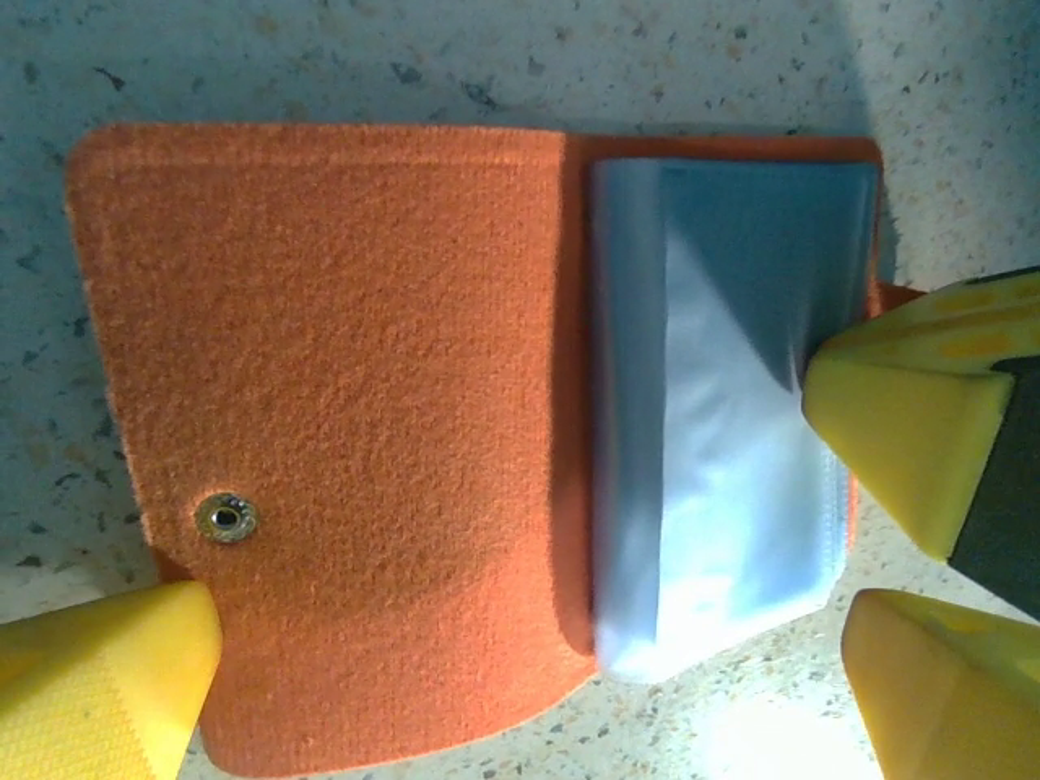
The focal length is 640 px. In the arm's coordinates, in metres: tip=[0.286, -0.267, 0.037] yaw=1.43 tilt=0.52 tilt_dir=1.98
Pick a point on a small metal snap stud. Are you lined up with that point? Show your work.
Small metal snap stud: pixel (225, 519)
Spot straight below the gripper: (486, 571)
Offset right in the image ~ -0.040 m
Offset up in the image ~ 0.017 m
Image right, in the arm's axes = (cos(yaw), sin(yaw)) = (cos(1.43), sin(1.43)) = (0.140, 0.990)
Image up, in the arm's axes = (-sin(yaw), cos(yaw)) = (-0.990, 0.140)
Move = offset right * image right + offset up * image up = -0.040 * (0.140, 0.990) + 0.017 * (-0.990, 0.140) = (-0.022, -0.037) m
New position = tip + move = (0.286, -0.267) + (-0.022, -0.037) = (0.264, -0.304) m
Length of the move = sqrt((-0.022)**2 + (-0.037)**2) = 0.043 m
Lined up (within 0.02 m)? 0.043 >= 0.02, so no
